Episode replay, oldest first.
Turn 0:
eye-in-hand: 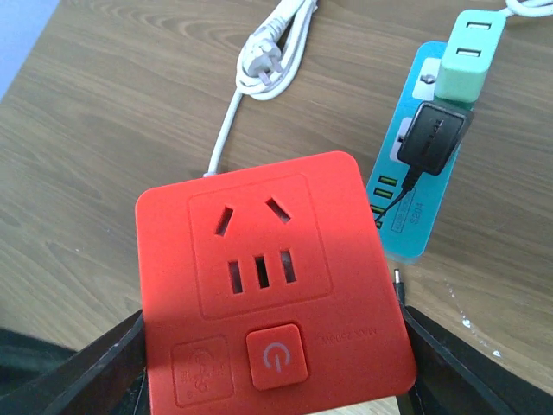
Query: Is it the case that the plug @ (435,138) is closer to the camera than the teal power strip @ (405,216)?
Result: Yes
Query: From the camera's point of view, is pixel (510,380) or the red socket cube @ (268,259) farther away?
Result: Looks like the red socket cube @ (268,259).
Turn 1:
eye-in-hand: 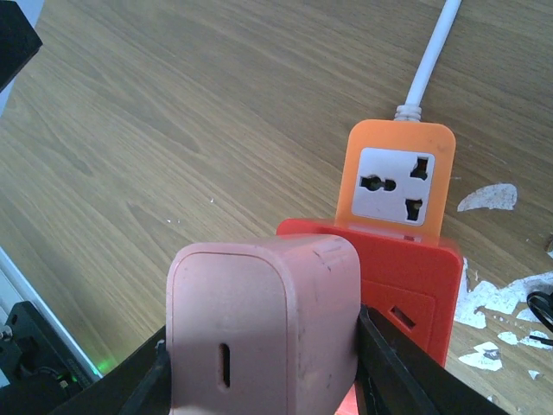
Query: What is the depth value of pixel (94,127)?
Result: 29.0 centimetres.
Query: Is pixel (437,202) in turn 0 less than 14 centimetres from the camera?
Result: No
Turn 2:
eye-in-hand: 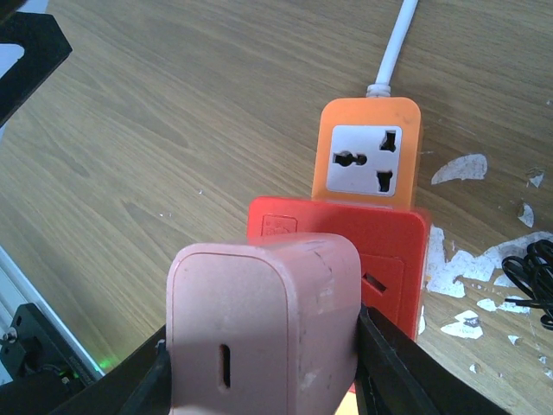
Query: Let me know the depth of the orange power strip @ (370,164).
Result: Around 16.5 centimetres.
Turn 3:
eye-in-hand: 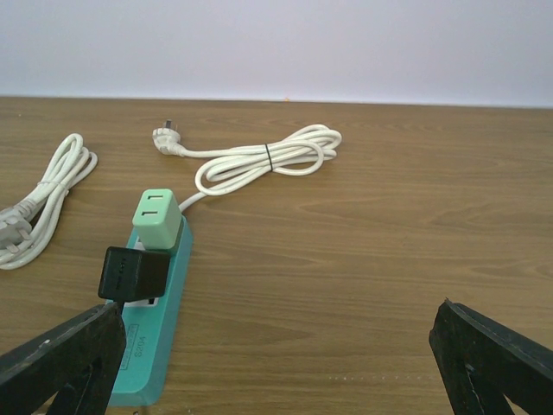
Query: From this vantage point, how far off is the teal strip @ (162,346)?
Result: It's roughly 25.0 centimetres from the lens.
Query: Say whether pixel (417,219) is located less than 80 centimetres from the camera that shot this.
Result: Yes
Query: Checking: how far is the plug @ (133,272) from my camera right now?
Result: It's roughly 22.1 centimetres from the lens.
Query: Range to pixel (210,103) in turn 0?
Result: Its depth is about 33.5 centimetres.
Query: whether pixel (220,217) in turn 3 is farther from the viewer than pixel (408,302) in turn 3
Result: Yes
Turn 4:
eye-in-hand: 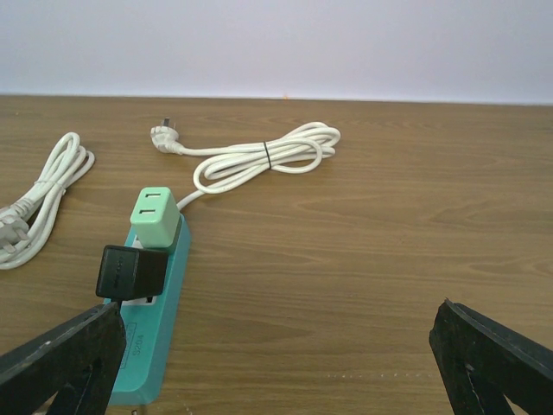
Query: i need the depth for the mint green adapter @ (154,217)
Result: It's 26.1 centimetres away.
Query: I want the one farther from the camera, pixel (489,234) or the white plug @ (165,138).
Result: Farther: the white plug @ (165,138)
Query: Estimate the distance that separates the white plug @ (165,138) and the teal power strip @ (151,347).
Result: ~26.6 centimetres
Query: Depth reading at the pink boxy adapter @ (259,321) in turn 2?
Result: Roughly 6.5 centimetres.
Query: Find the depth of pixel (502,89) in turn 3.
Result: That's 51.4 centimetres.
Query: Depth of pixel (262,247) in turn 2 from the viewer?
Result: Approximately 6.8 centimetres.
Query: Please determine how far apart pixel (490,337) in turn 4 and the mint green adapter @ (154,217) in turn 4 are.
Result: Roughly 23.7 centimetres.
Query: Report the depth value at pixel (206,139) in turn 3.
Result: I'd say 46.4 centimetres.
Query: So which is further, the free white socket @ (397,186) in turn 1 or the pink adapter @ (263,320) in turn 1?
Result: The free white socket is more distant.
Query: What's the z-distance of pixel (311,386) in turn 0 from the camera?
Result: Looks like 7.3 centimetres.
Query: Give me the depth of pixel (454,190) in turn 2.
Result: Roughly 17.5 centimetres from the viewpoint.
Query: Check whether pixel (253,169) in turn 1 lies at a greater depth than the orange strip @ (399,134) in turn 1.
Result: Yes
